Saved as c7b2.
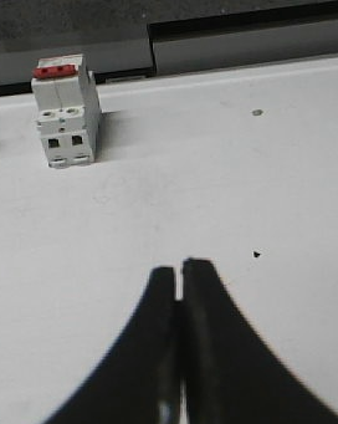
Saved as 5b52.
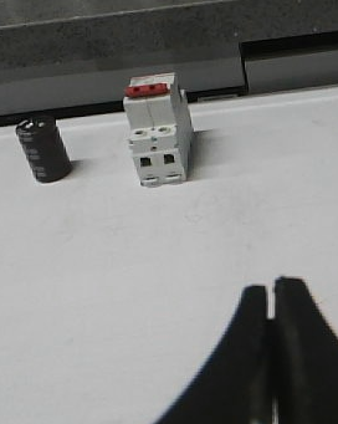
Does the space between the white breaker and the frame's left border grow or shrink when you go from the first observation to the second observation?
grow

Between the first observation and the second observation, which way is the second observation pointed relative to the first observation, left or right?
left

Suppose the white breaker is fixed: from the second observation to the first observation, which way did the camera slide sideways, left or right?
right

